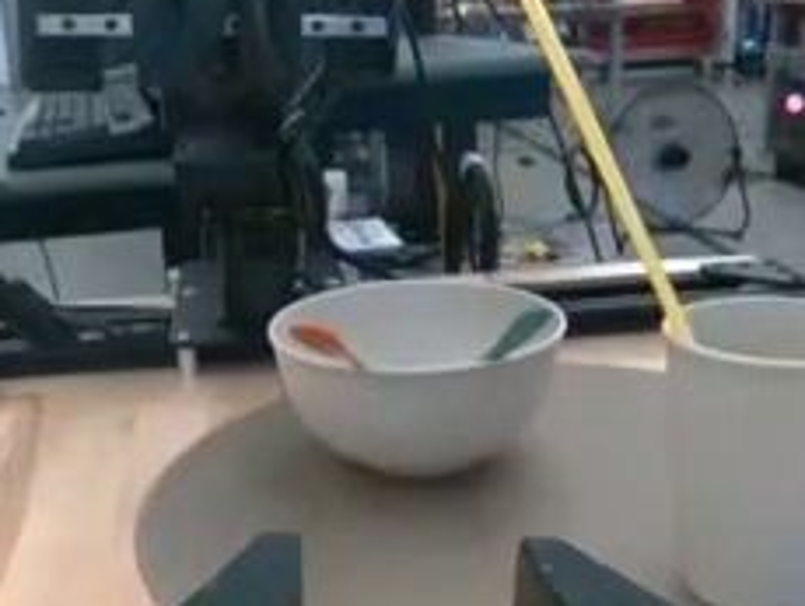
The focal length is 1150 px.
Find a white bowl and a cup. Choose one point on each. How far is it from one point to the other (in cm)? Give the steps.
White bowl: pixel (428, 411), depth ≈ 53.1 cm
Cup: pixel (778, 369), depth ≈ 39.3 cm
Gap across the image ≈ 10.7 cm
Depth gap = 53.1 - 39.3 = 13.8 cm
Distance = √(gap across the image² + depth gap²) = √(10.7² + 13.8²) = 17.5 cm
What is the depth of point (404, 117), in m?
1.229
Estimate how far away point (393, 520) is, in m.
0.537
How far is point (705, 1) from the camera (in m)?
5.128
